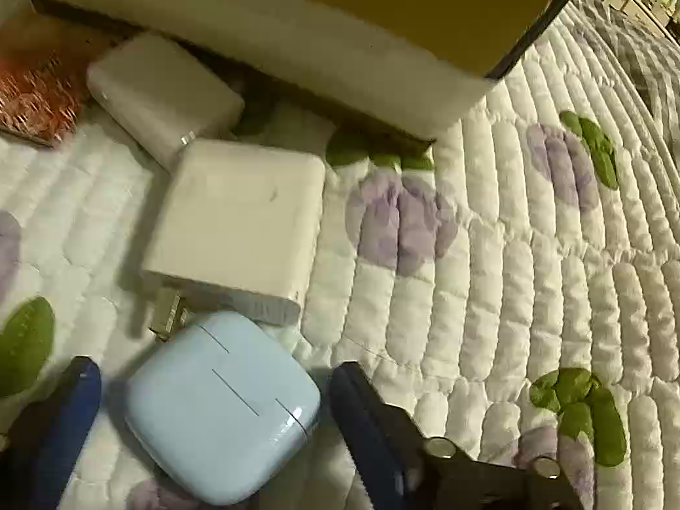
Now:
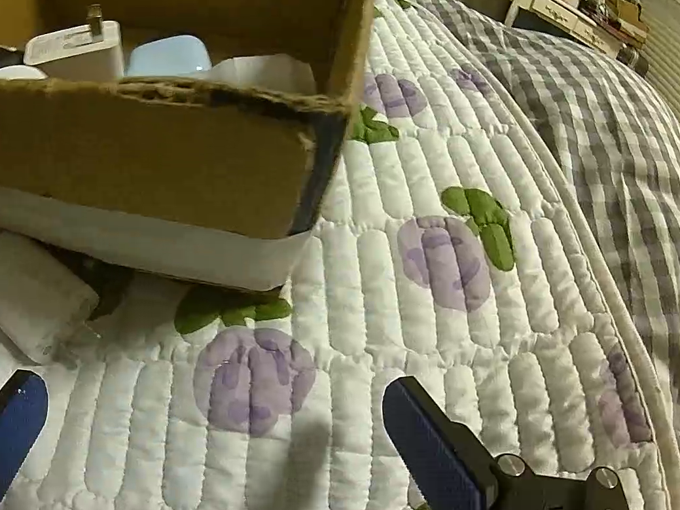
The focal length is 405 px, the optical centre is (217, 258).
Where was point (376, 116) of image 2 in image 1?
hidden
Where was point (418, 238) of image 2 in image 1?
[542, 140]
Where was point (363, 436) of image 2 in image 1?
[495, 296]
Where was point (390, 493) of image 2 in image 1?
[512, 360]
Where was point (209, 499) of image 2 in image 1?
[350, 335]
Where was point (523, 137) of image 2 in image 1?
[627, 94]
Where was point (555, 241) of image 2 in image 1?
[650, 179]
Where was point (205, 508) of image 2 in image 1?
[344, 344]
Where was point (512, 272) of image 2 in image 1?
[616, 192]
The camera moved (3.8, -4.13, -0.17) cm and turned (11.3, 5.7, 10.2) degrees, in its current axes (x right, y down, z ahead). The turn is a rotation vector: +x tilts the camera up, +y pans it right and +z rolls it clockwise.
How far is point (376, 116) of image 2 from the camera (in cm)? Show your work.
Same point in image 1: hidden, so can't triangulate
Depth ≈ 21.2 cm
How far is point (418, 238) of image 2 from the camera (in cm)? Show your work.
Same point in image 1: (542, 140)
Lens distortion: too large to triangulate
Depth ≈ 16.3 cm
